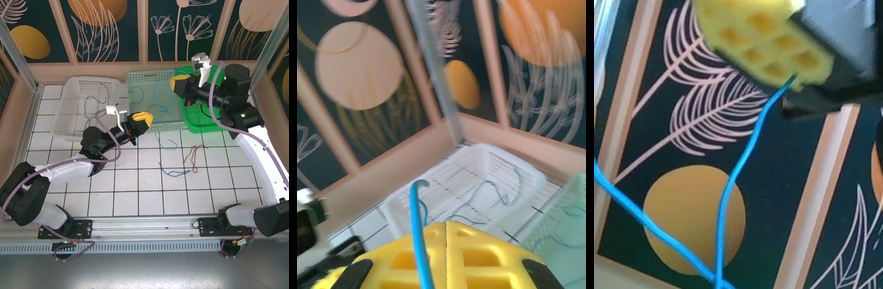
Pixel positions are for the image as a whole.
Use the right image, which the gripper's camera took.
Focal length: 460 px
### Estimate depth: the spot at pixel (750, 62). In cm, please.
Looks like 18.8 centimetres.

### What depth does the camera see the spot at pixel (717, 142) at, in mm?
It's roughly 729 millimetres from the lens.

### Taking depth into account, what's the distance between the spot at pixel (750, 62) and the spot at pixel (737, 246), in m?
Estimated: 0.554 metres.

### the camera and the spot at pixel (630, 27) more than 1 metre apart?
no

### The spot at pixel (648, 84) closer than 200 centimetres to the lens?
yes

